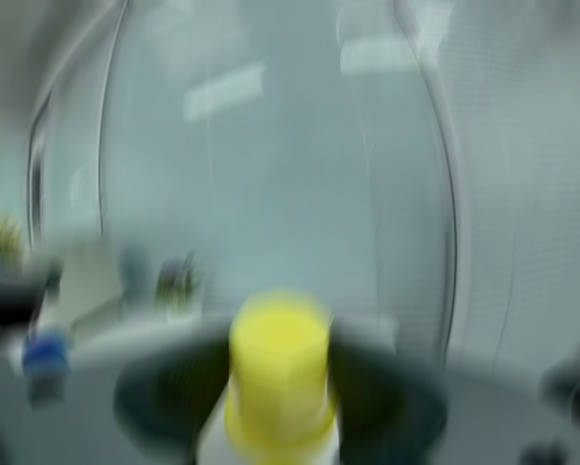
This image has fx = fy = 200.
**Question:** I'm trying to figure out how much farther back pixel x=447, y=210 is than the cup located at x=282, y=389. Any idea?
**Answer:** 26.3 centimetres.

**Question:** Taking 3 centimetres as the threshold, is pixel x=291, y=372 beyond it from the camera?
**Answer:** Yes.

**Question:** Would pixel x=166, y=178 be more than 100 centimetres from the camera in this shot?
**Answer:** No.

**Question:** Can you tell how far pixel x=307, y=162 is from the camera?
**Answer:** 40.9 centimetres.

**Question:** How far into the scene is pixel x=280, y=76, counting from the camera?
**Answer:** 39.9 centimetres.

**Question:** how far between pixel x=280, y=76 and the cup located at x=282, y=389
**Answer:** 54.1 centimetres.

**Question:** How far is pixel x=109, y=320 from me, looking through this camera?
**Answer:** 43.1 centimetres.

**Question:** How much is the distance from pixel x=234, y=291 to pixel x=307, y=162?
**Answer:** 35.6 centimetres.

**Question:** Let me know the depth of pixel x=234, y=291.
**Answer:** 48.8 centimetres.

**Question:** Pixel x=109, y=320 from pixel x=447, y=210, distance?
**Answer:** 88.9 centimetres.

